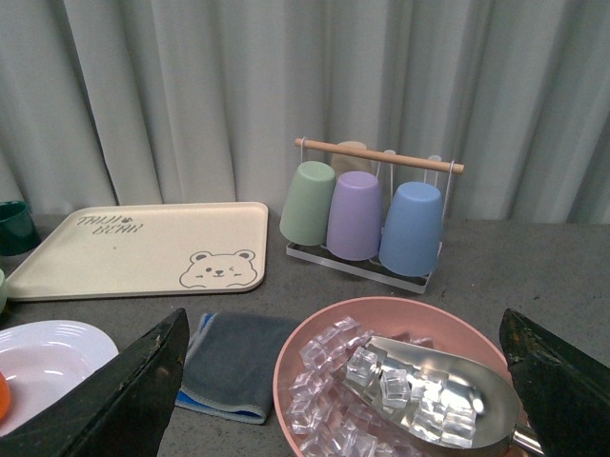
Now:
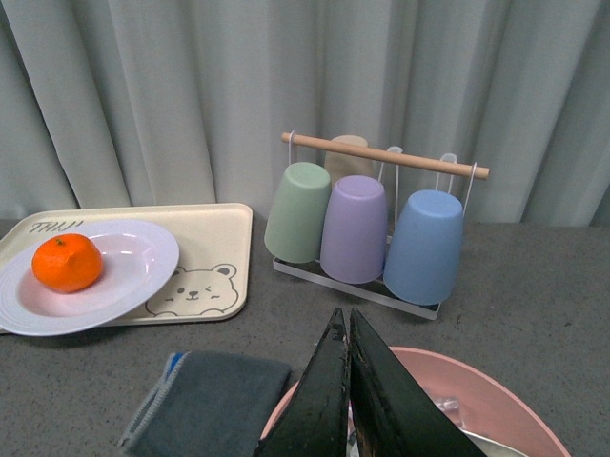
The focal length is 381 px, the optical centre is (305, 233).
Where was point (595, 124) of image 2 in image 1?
[564, 132]
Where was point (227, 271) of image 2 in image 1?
[247, 255]
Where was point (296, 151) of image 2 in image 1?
[307, 155]
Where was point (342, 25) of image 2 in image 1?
[346, 50]
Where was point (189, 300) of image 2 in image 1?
[215, 277]
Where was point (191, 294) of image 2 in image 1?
[217, 272]
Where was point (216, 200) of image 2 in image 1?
[237, 199]
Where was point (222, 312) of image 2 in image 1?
[244, 286]
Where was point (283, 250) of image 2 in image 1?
[296, 234]
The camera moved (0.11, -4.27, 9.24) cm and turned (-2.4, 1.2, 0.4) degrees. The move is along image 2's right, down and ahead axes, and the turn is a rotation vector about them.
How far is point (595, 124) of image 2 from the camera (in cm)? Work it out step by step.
In image 1: (564, 132)
Lens distortion: small
Corrected for the turn = (564, 132) rotated by (2.4, -1.2, -0.4) degrees = (555, 114)
Disparity in x = 555 − 595 = -40 px
Pixels from centre = 555 − 305 = 250 px
Depth = (focal length × move right − pixels from centre × move ahead) / disparity = (381 × 0.11 − 250 × 9.24) / (-40) = (41.91 − 2310) / (-40) = -2268.09 / (-40) = 56.7 cm
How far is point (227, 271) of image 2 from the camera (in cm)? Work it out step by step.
In image 1: (247, 255)
Lens distortion: small
Corrected for the turn = (247, 255) rotated by (2.4, -1.2, -0.4) degrees = (239, 239)
Disparity in y = 239 − 271 = -32 px
Pixels from centre = 239 − 233 = 6 px
Depth = (focal length × move down − pixels from centre × move ahead) / disparity = (381 × (-4.27) − 6 × 9.24) / (-32) = (-1626.87 − 55.44) / (-32) = -1682.31 / (-32) = 52.6 cm
